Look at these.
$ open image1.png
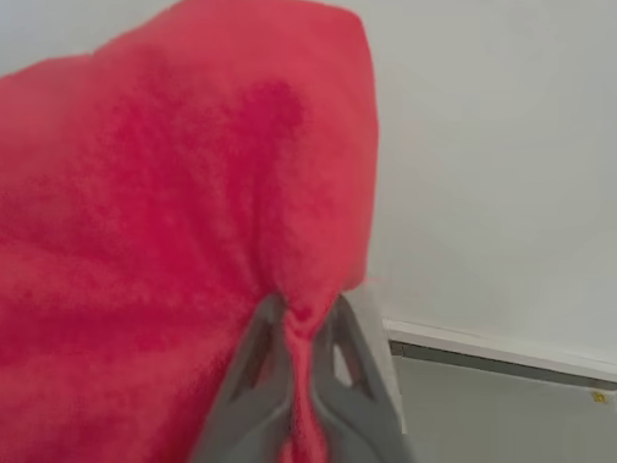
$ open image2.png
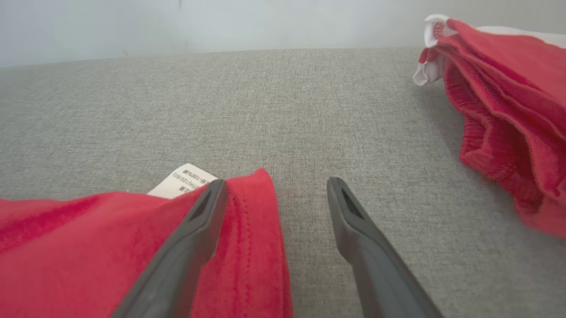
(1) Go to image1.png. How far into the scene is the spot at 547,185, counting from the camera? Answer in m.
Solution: 0.493 m.
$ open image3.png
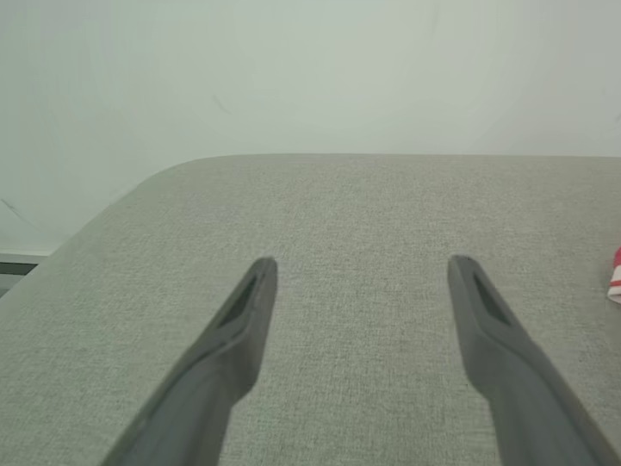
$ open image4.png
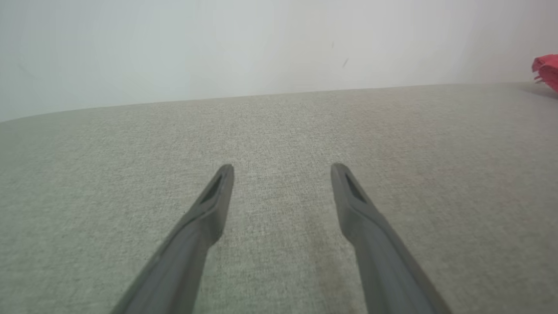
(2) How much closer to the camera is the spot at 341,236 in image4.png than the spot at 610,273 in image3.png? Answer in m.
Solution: 0.118 m.
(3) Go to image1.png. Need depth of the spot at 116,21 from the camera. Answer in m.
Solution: 0.380 m.
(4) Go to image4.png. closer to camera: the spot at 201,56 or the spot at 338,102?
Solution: The spot at 338,102.
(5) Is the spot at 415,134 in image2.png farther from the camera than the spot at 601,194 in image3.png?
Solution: No.
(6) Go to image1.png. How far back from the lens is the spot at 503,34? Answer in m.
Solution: 0.399 m.
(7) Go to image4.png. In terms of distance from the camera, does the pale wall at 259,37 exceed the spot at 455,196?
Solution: Yes.
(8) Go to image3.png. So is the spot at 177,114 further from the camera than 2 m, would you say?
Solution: No.
